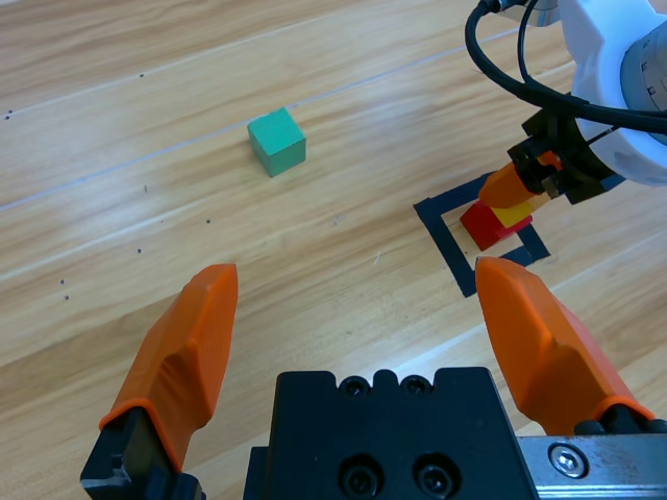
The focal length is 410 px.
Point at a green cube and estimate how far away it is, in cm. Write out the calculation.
Pixel: (278, 142)
Edges: (265, 114), (291, 166)
Apparent span = √((291 − 265)² + (166 − 114)²) = 58 px
Actual span ≈ 5.4 cm
Depth = focal length × actual span ÷ apparent span = 410 × 5.4 ÷ 58 = 38.2 cm
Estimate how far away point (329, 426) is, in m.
0.072
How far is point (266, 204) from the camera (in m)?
0.398
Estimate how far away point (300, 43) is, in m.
0.461
